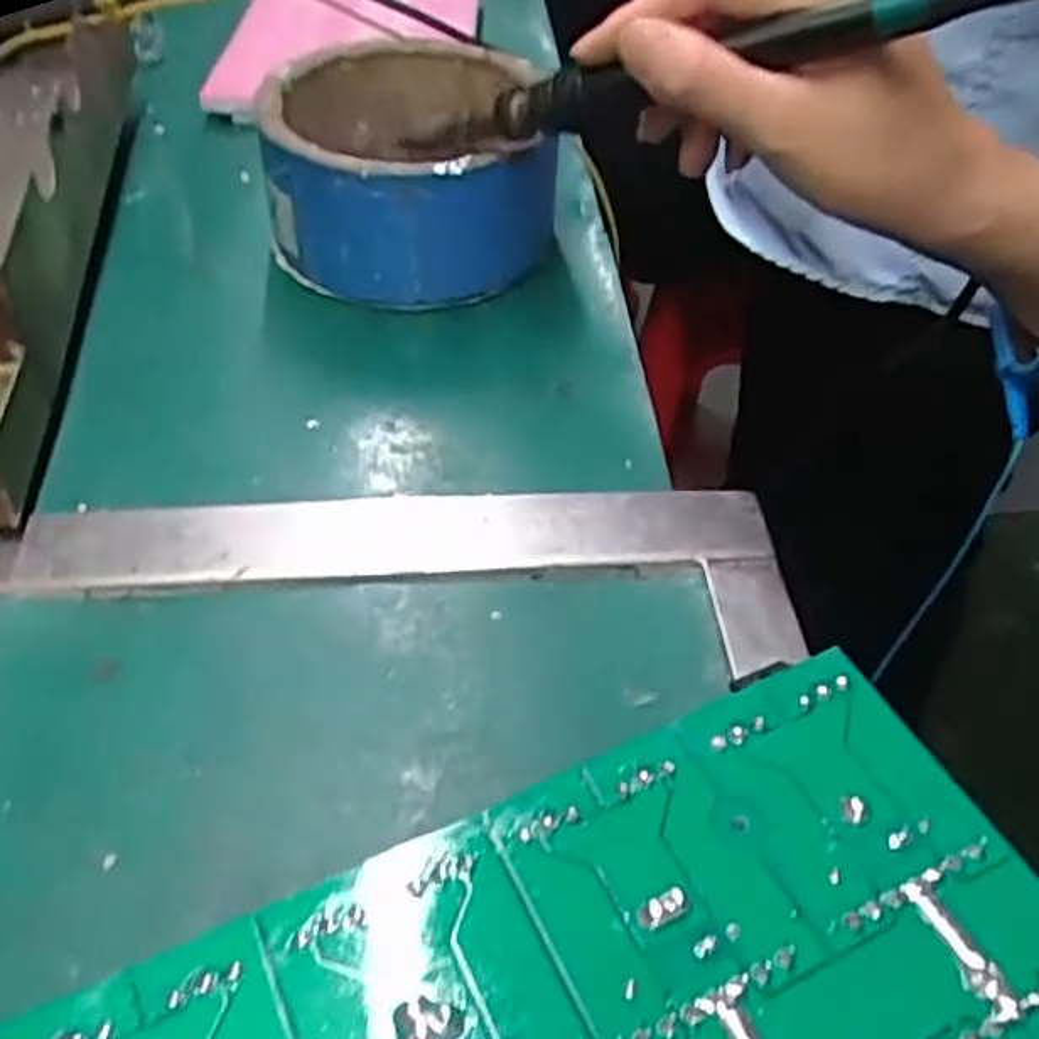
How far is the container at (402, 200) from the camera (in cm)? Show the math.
Endpoints: (260, 159), (558, 159)
True size ~ 12.5 cm
Apparent size = 558 - 260 = 298 px
Focal length ~ 1000 px
Depth = focal length * true size / apparent size = 1000 * 12.5 / 298 = 41.9 cm
